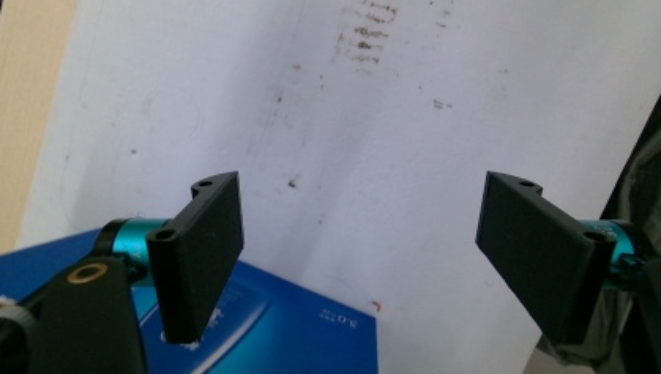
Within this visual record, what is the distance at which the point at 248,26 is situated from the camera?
29.9 centimetres

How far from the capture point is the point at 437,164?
0.296m

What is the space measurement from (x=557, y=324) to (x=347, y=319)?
23.3 centimetres

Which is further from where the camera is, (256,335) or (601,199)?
(601,199)

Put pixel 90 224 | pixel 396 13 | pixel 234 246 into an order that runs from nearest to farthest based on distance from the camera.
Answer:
pixel 234 246
pixel 396 13
pixel 90 224

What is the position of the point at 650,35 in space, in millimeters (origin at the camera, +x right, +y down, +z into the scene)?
(255, -120, 270)

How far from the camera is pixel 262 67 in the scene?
301 mm

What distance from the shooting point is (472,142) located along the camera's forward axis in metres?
0.291

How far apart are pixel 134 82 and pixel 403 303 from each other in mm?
319

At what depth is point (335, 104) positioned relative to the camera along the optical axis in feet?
0.980

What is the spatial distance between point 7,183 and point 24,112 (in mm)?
76

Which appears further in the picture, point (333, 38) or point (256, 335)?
point (333, 38)

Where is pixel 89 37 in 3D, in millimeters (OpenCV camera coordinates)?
(-223, -138, 314)

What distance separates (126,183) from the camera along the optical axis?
32.6 cm

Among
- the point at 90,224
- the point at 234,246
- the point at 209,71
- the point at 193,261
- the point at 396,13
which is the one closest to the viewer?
the point at 193,261

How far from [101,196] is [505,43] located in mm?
391

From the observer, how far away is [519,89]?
28.3 centimetres

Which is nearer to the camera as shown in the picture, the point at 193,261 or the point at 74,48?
the point at 193,261

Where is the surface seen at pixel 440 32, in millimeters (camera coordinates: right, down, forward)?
(92, -129, 284)

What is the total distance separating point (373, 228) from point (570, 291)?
0.778 ft

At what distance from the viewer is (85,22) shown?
313 mm

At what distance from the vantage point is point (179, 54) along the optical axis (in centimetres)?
30.7

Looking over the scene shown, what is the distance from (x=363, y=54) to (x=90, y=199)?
293mm
